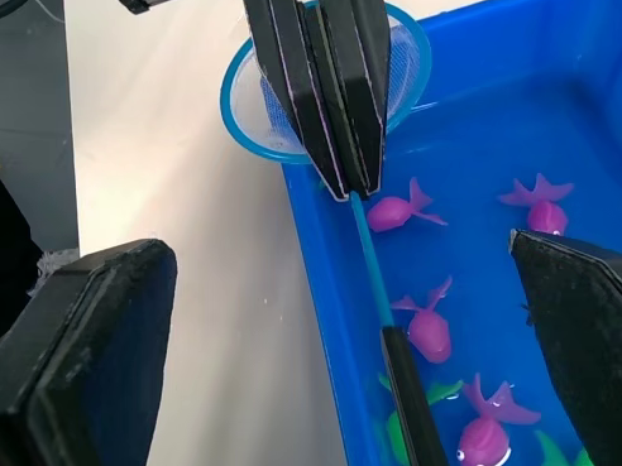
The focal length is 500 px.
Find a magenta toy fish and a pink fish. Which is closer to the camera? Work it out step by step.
Magenta toy fish: pixel (483, 452), depth ≈ 19.4 cm
Pink fish: pixel (548, 216), depth ≈ 24.3 cm
Compare the depths: 19.4 < 24.3
Closer: magenta toy fish
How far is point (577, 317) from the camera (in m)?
0.075
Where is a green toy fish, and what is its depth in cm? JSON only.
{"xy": [446, 392], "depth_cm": 21.6}
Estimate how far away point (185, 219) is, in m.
0.334
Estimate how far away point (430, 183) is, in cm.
27.9
